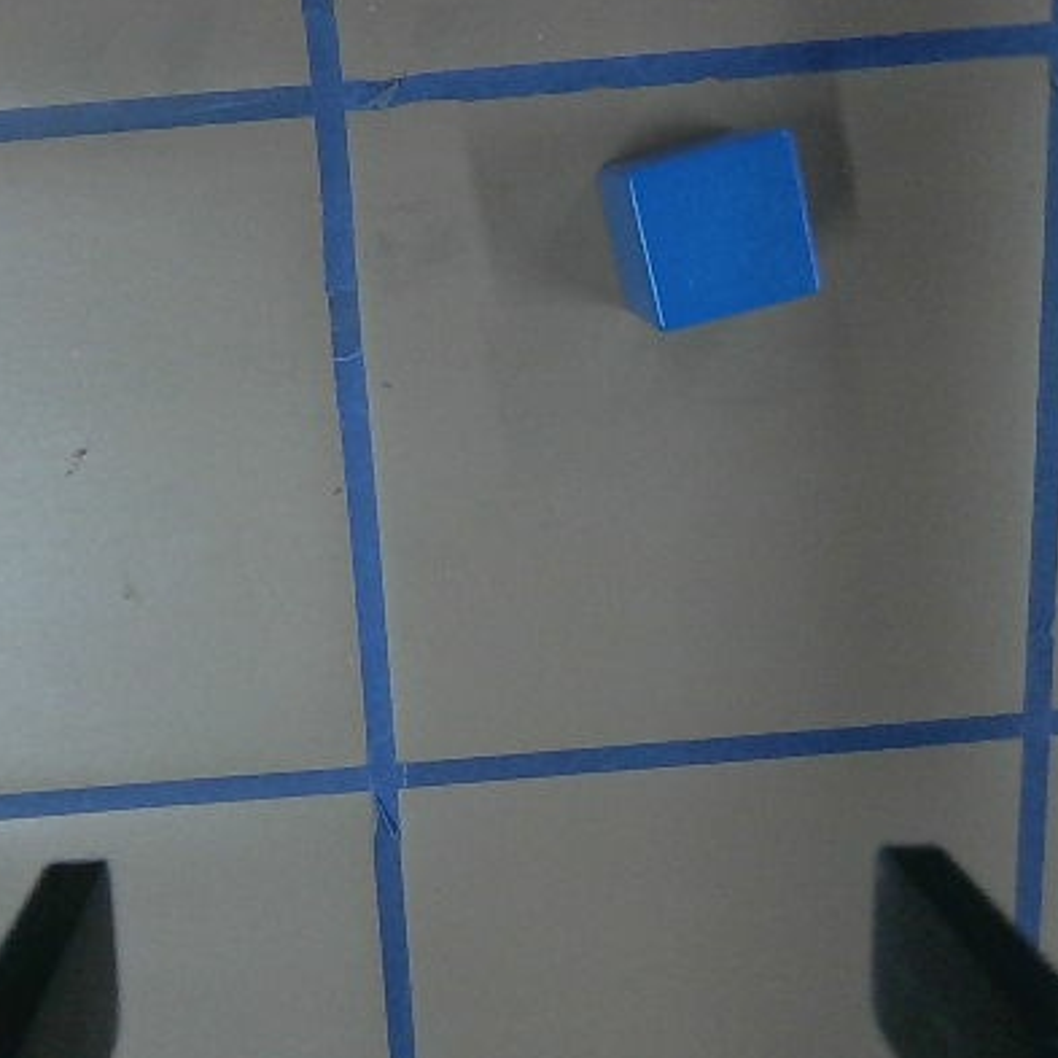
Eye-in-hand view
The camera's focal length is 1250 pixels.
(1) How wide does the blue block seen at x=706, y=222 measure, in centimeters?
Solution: 5.9 cm
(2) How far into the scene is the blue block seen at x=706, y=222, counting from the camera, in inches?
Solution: 14.2 in
